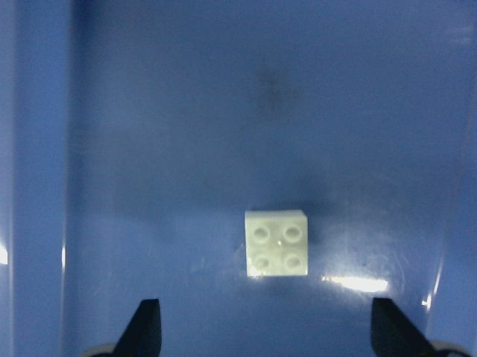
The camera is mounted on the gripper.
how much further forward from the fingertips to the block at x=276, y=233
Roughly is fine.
~2 in
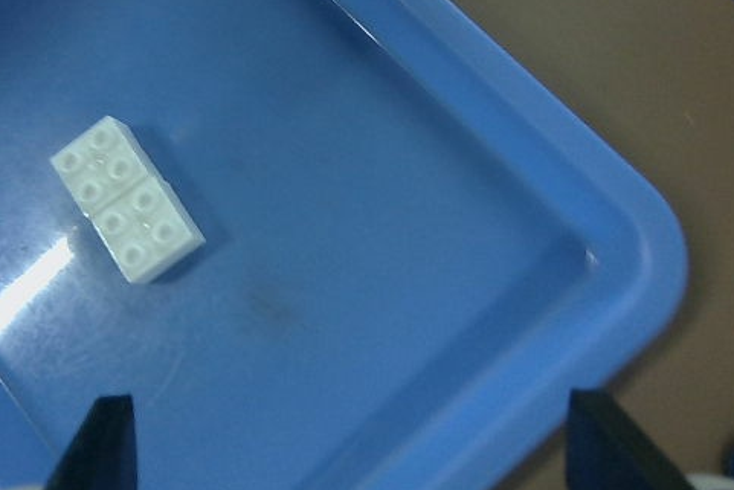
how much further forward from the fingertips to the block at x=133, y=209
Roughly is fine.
~6 in
